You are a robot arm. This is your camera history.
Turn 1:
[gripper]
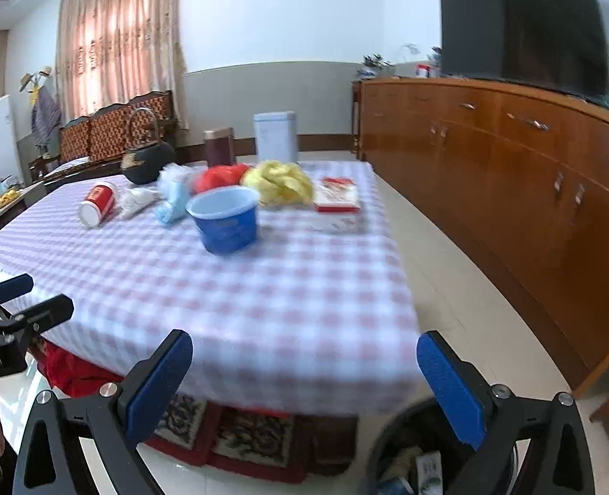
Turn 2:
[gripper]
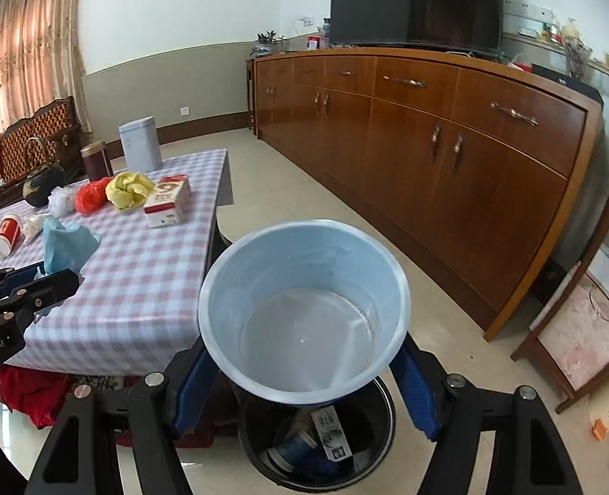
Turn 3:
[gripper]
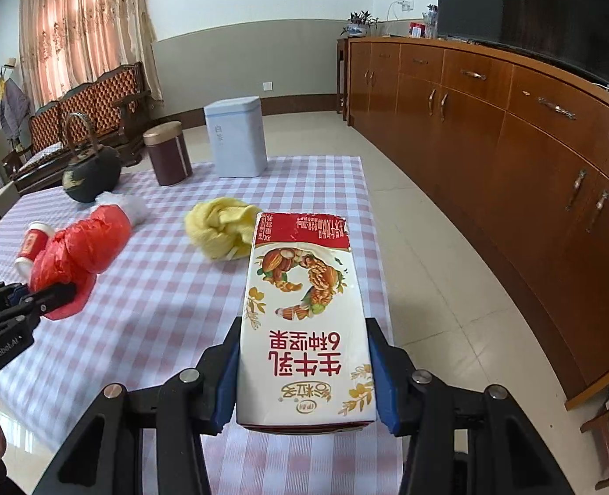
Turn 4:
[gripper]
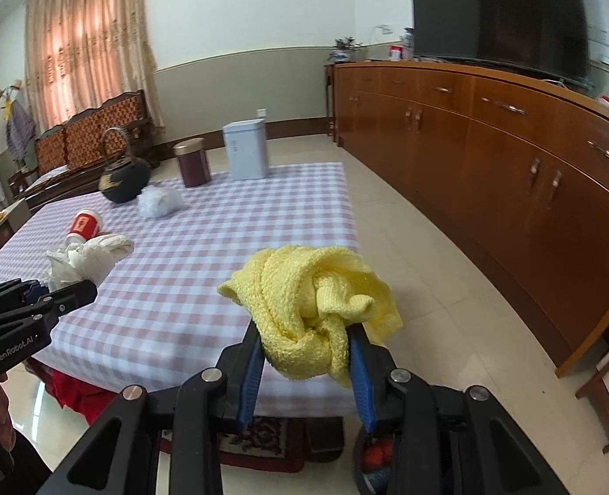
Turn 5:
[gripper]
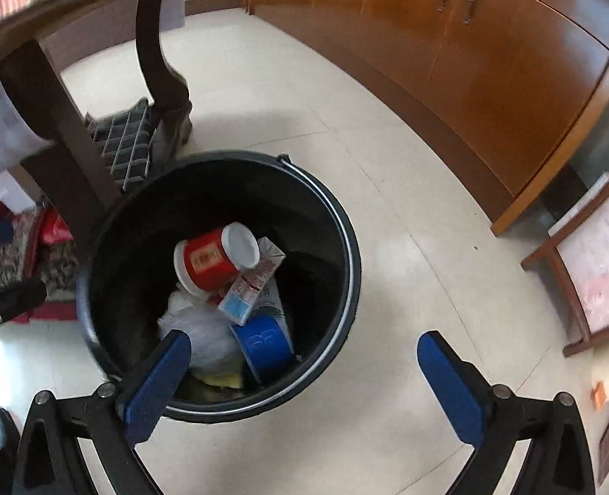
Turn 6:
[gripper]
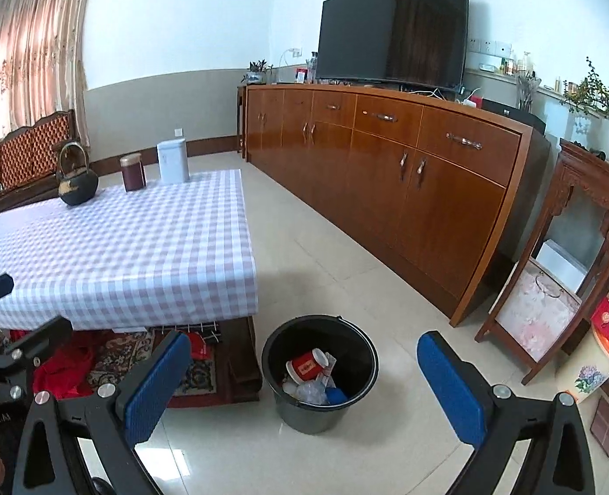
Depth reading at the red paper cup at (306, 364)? ~0.573m.
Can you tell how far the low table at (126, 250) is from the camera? ~0.422m.
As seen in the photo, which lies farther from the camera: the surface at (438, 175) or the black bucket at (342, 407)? The surface at (438, 175).
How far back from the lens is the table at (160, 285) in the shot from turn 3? ~0.255m.
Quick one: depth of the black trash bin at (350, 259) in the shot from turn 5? ~0.205m.
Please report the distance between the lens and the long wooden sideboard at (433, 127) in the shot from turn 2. ~0.708m.
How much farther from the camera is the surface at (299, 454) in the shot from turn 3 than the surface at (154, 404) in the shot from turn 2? 0.078m.
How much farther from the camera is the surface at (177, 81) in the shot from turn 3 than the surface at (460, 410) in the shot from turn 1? 1.913m.
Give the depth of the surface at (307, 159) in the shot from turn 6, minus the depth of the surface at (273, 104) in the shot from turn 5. 0.846m.
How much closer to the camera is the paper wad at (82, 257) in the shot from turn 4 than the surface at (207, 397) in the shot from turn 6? 0.387m.
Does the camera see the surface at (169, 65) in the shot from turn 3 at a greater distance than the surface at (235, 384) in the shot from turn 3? Yes.
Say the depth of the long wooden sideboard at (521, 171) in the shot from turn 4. ~0.625m.
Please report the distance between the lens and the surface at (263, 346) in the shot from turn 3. ~0.096m.
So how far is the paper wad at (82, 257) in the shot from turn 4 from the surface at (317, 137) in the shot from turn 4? ~2.740m.
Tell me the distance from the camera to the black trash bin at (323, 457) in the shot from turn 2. ~0.429m.
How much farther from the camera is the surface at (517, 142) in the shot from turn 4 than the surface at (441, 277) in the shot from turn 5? 0.127m.
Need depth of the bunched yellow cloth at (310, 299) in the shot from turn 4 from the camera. ~0.106m.
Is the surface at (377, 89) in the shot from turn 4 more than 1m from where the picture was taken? Yes.
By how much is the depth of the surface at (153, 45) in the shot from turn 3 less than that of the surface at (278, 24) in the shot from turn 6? 0.479m.
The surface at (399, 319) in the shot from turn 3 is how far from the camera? ~0.724m.
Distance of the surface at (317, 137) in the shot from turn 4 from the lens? ~2.625m.
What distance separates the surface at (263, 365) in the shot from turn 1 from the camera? ~0.178m.
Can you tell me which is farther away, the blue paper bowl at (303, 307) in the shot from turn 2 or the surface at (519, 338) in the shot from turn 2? The surface at (519, 338) in the shot from turn 2.
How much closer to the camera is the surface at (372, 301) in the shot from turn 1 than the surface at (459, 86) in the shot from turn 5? 0.284m.
